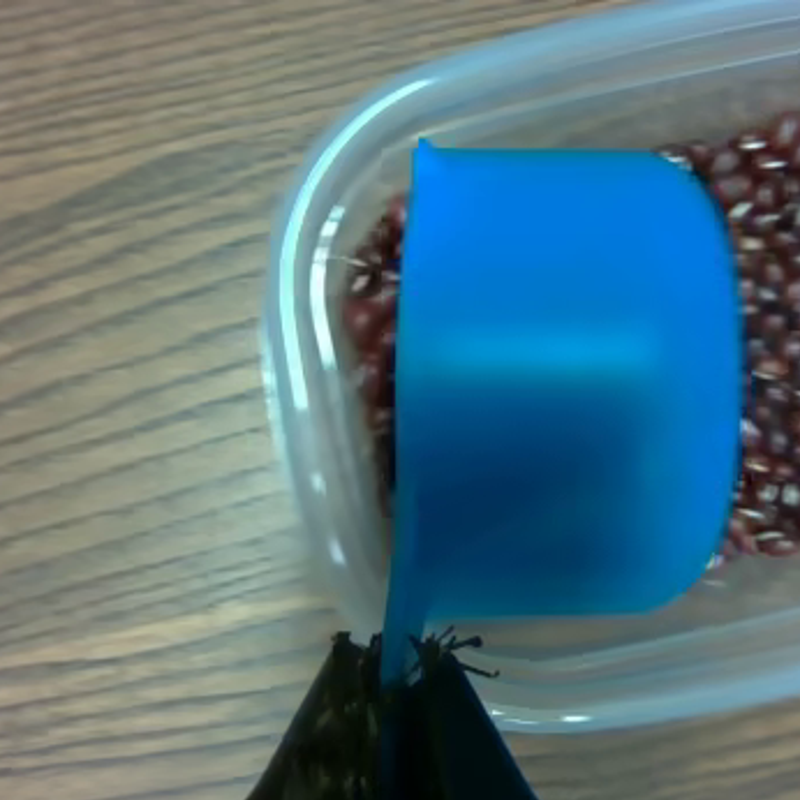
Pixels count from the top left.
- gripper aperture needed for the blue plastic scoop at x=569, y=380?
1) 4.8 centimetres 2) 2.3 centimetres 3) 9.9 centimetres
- 1) 4.8 centimetres
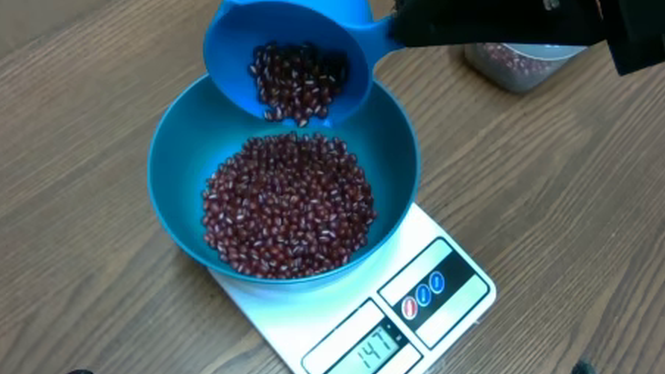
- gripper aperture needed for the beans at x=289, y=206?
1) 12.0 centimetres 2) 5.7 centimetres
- 1) 12.0 centimetres
